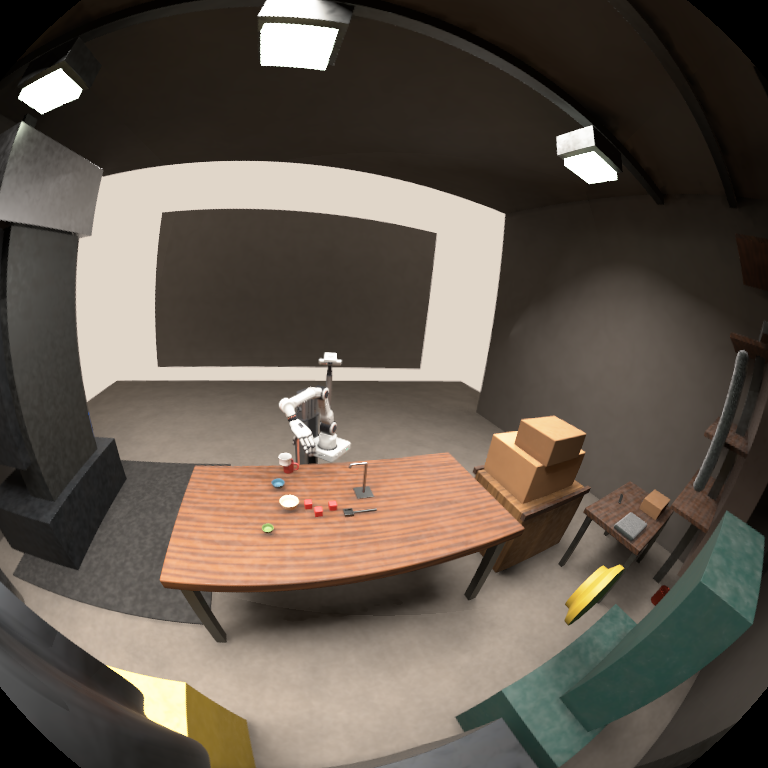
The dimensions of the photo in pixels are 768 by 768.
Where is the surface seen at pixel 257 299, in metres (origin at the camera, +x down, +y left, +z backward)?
(-2.120, 3.174, -6.731)

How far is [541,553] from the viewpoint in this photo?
87.73 inches

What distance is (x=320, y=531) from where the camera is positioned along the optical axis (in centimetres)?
140.6

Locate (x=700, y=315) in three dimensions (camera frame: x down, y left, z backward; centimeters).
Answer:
(-72.2, -333.7, -174.6)

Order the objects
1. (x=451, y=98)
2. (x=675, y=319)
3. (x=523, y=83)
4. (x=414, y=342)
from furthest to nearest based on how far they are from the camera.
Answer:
(x=414, y=342) → (x=675, y=319) → (x=451, y=98) → (x=523, y=83)

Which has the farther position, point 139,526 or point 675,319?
point 675,319

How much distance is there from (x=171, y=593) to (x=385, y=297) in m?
7.692

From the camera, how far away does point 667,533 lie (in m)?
1.941

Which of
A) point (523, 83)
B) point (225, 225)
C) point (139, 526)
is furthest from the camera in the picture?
point (225, 225)

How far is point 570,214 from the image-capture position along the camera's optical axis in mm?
3277

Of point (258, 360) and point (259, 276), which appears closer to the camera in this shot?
point (259, 276)

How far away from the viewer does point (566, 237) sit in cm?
344.0

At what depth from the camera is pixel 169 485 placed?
2.484 metres

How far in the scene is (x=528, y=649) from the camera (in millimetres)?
1288

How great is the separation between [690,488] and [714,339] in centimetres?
155.1

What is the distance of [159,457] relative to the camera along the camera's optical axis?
2.911 m

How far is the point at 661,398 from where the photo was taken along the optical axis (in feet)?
7.502

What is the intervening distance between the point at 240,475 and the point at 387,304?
22.410ft

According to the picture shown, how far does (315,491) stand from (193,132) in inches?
158.54

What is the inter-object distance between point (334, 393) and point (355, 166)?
424.3 cm

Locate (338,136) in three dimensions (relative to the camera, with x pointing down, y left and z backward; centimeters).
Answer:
(-291.6, 53.6, -258.7)

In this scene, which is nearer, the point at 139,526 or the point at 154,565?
the point at 154,565

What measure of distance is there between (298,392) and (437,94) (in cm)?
291.0
